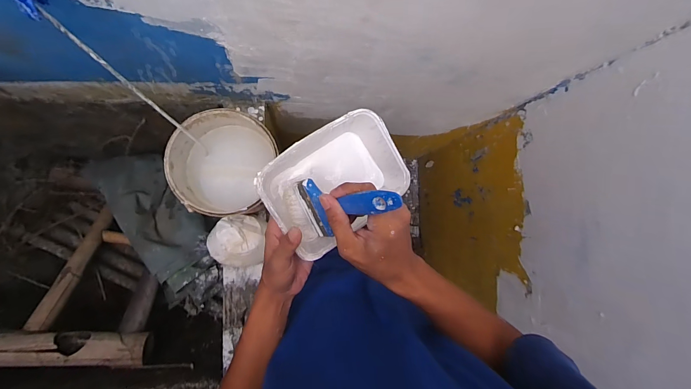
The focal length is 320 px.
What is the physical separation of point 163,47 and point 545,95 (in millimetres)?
761

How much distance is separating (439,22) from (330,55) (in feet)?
0.58

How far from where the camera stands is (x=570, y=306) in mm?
659

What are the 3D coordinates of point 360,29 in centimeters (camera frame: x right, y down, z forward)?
(2.1, -23.5, 45.7)

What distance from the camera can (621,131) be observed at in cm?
55.5

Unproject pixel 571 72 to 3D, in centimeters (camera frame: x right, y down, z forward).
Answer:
(44.7, -24.1, 63.5)

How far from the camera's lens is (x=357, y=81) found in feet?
2.12

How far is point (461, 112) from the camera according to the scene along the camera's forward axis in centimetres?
89.2

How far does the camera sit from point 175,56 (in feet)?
1.73

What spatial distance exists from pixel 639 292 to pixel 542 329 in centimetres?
25.9

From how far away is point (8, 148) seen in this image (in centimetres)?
102.9

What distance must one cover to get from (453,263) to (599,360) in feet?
1.92

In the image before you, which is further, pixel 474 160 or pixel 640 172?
pixel 474 160

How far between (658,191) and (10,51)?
40.62 inches

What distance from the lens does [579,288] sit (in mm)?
642

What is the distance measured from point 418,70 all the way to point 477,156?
0.48 meters

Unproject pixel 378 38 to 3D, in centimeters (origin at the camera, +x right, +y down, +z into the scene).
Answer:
(5.0, -23.5, 48.3)

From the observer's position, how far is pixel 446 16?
449 millimetres

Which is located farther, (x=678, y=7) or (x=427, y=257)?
(x=427, y=257)

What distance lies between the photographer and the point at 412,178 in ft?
4.98

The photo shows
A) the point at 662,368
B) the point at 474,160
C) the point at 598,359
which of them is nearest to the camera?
the point at 662,368

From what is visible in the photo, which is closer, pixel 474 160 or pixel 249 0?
pixel 249 0

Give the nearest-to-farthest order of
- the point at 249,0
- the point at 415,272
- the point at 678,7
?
the point at 415,272 < the point at 249,0 < the point at 678,7
